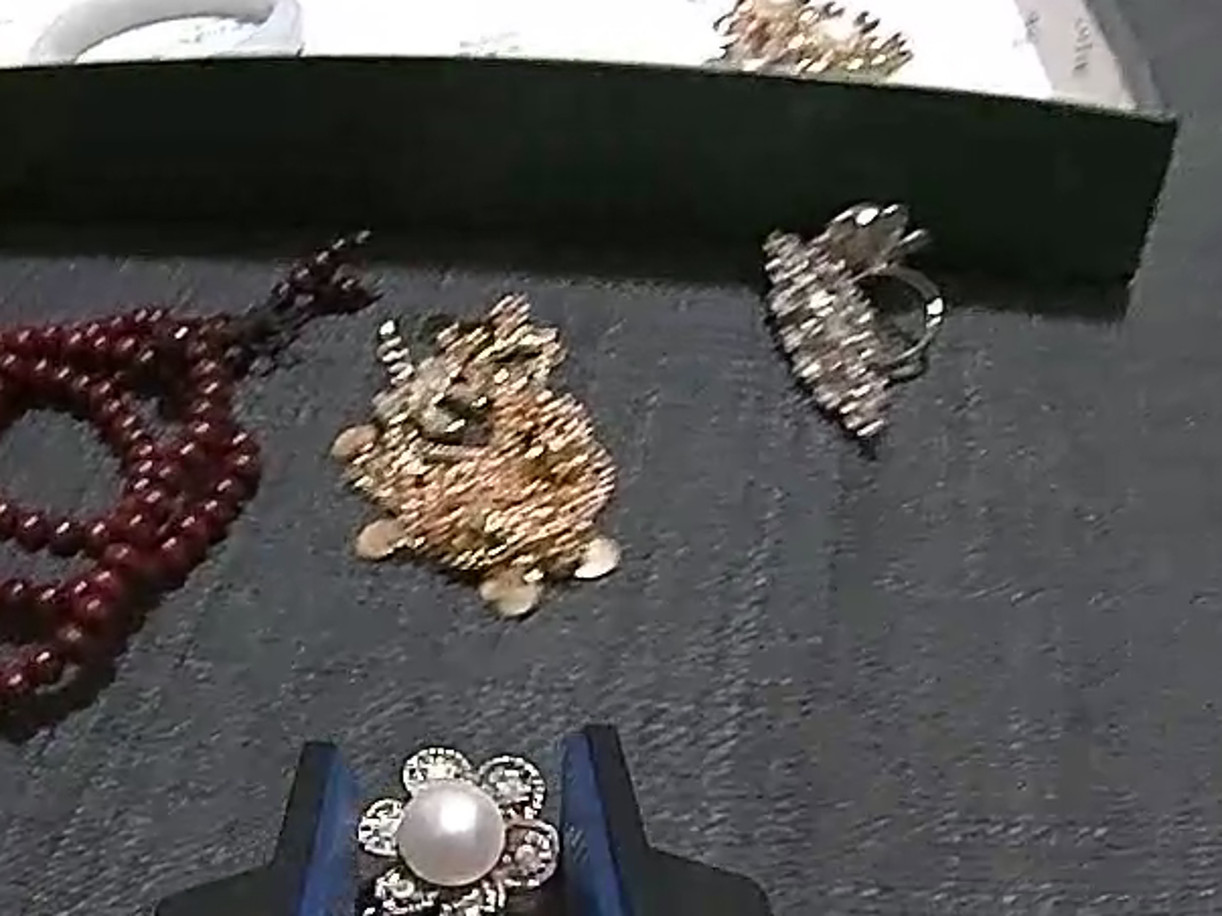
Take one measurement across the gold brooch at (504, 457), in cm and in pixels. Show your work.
Real span ≈ 3.4 cm
Endpoints: (360, 491), (597, 436)
Apparent span = √((597 - 360)² + (491 - 436)²) = 243 px
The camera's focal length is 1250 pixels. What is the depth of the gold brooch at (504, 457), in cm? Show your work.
Distance from the camera = focal length × real span / apparent span = 1250 × 3.4 / 243 = 17.5 cm
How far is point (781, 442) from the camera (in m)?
0.177
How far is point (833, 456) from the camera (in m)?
0.175
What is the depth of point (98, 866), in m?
0.136
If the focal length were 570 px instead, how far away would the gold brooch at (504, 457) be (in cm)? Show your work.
Distance from the camera = focal length × real span / apparent span = 570 × 3.4 / 243 = 8.0 cm
